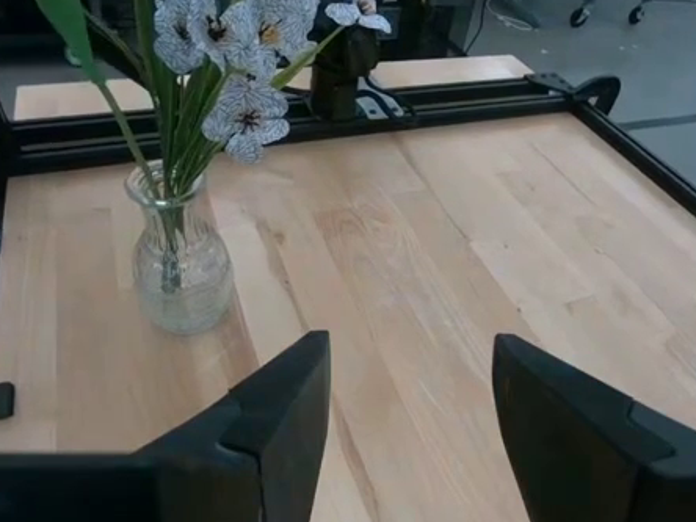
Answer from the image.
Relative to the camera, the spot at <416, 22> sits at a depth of 7.0 ft.
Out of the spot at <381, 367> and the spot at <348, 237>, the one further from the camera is the spot at <348, 237>.
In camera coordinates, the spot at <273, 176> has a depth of 1.8 ft.
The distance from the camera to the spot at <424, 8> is 6.8 ft.
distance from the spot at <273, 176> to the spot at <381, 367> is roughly 0.9 ft
